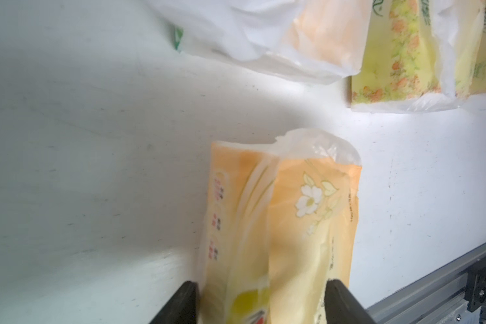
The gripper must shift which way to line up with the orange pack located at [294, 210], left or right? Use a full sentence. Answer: Measured against the claw, the orange pack located at [294, 210] lies right.
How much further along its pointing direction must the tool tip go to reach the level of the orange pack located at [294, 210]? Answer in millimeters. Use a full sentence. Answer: Only counting the approach direction, the orange pack located at [294, 210] is forward of the fingertip plane by 13 millimeters.
